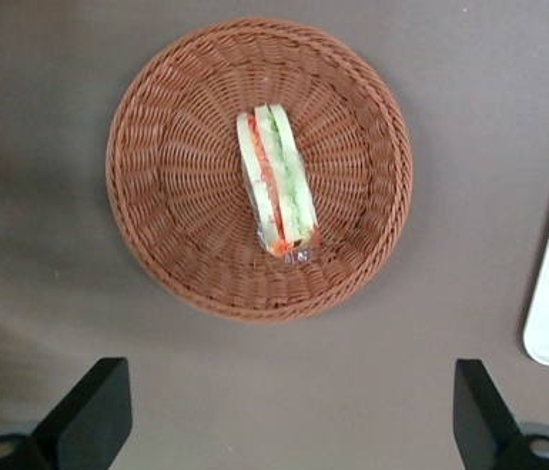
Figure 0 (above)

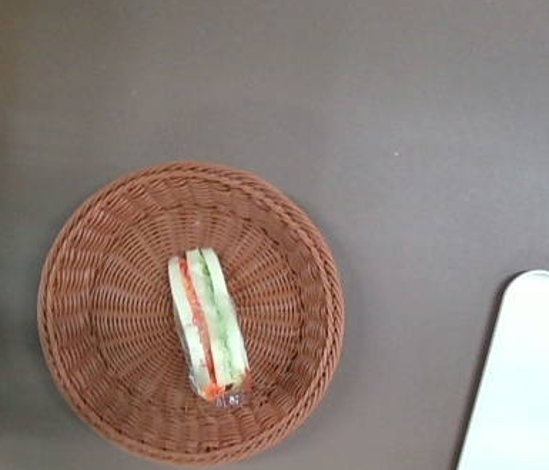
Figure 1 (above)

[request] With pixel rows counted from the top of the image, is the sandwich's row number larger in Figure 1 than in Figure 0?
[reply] Yes.
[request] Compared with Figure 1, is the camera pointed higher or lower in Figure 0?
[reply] Lower.
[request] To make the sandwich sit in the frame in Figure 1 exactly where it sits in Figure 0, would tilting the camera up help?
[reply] No.
